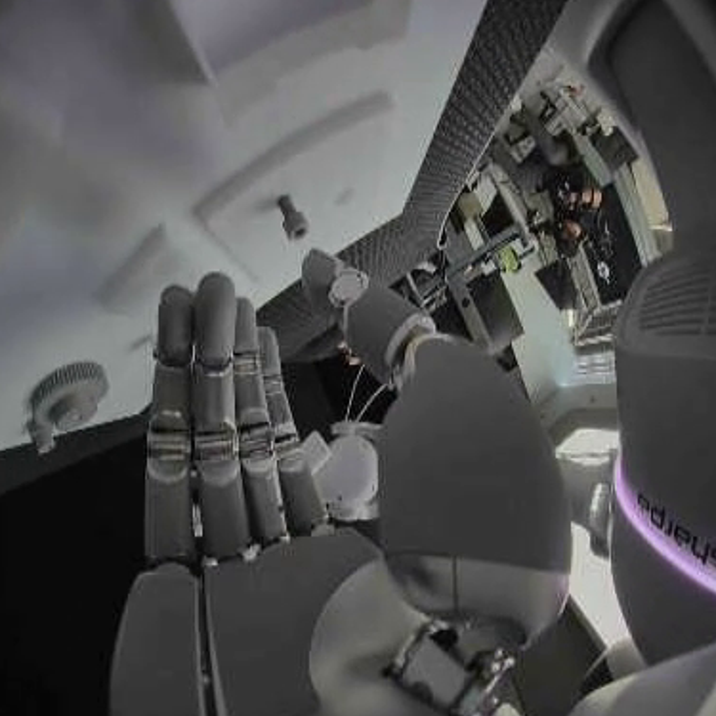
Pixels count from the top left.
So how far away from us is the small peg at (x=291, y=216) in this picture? about 13.6 centimeters
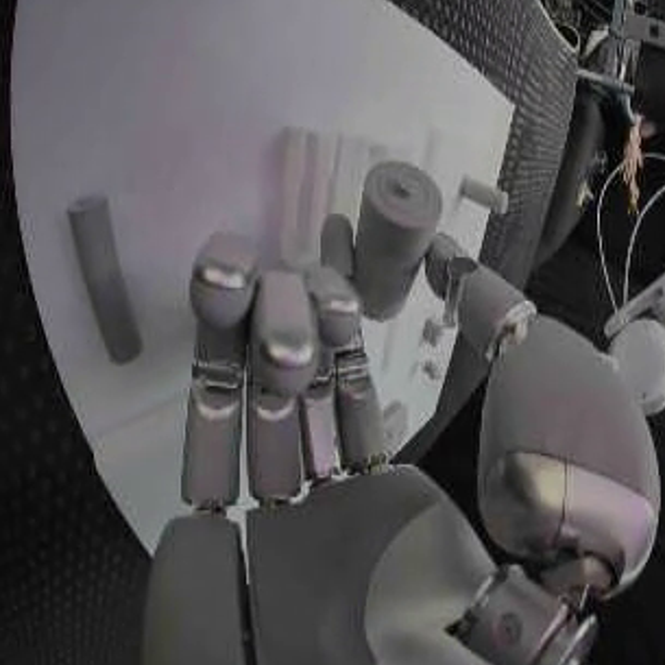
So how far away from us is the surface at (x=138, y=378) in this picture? about 12.9 centimeters
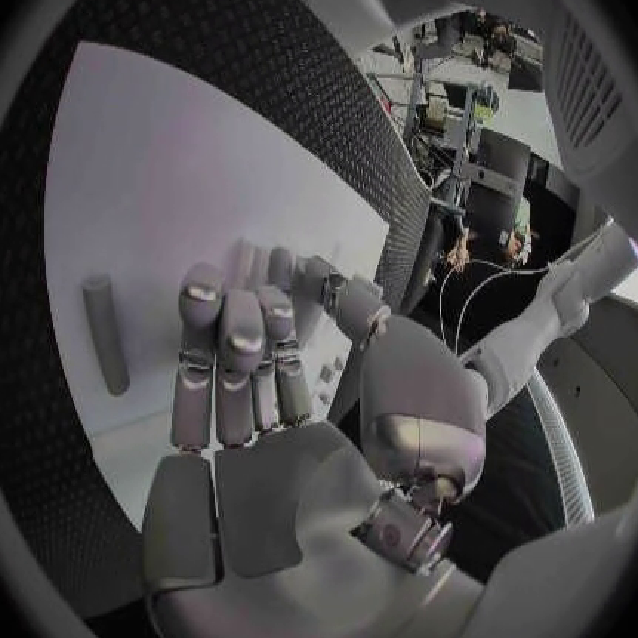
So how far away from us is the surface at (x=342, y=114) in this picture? about 15.2 centimeters
